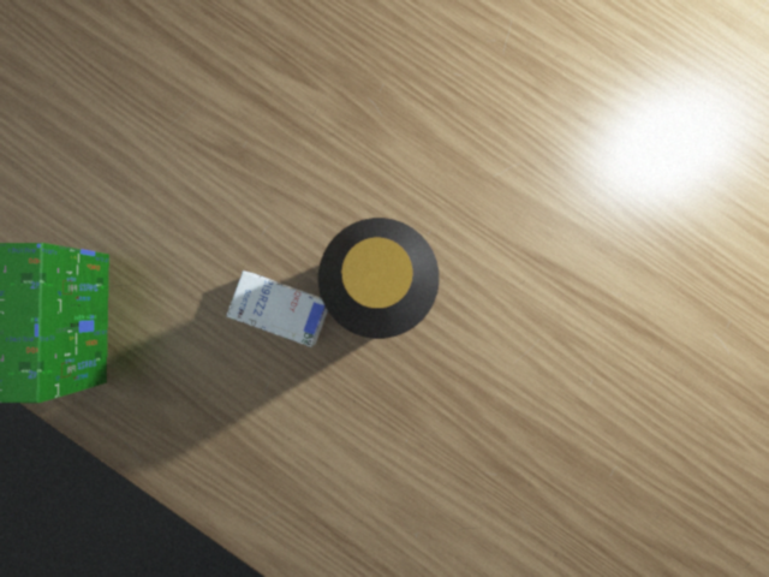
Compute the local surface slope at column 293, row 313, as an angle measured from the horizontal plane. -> 0 deg
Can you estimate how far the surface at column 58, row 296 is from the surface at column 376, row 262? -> 22 cm
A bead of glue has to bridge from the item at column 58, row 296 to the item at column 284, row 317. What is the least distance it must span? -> 9 cm
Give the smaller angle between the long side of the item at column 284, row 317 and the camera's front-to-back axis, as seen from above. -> 70 deg
